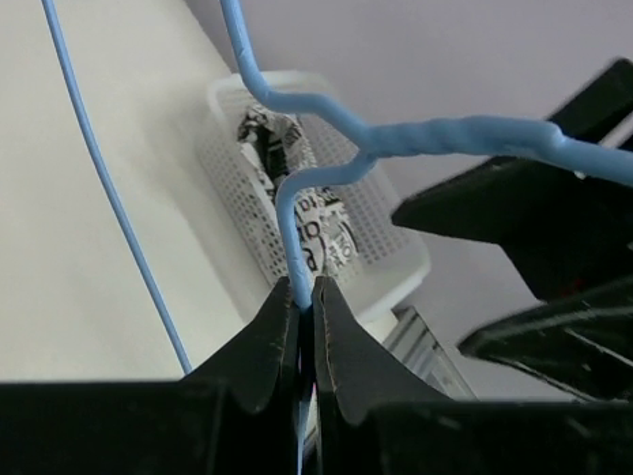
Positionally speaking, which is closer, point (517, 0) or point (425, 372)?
point (517, 0)

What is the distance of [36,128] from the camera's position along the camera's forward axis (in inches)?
22.30

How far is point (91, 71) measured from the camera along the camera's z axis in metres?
0.65

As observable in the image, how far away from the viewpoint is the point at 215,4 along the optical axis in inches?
33.62

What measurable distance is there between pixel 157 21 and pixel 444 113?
0.44m

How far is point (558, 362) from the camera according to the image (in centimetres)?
20.4

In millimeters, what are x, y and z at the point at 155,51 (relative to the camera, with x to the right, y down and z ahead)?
(-229, -266, 742)

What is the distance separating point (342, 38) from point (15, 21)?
429 mm

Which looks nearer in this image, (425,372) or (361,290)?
(361,290)

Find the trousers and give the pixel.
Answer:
[331,242]

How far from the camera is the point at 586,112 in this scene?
0.23 metres

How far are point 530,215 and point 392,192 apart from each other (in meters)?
0.54

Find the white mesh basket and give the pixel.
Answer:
(385, 252)

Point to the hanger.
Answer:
(462, 139)

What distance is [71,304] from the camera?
1.685 ft

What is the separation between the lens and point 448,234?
247 mm

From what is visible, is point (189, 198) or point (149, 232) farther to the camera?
point (189, 198)

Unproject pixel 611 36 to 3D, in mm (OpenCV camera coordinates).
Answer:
(338, -231, 605)

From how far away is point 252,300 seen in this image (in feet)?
2.19

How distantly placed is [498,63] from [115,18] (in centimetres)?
52.0
